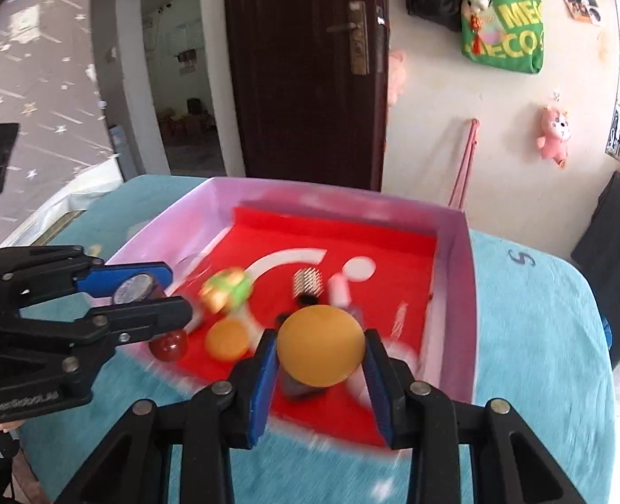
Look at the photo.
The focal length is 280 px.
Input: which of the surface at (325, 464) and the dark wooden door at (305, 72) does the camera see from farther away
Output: the dark wooden door at (305, 72)
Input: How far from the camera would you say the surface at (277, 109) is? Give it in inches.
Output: about 41.0 in
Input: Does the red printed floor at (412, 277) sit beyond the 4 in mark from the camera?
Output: yep
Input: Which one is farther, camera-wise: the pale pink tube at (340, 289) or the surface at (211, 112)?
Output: the surface at (211, 112)
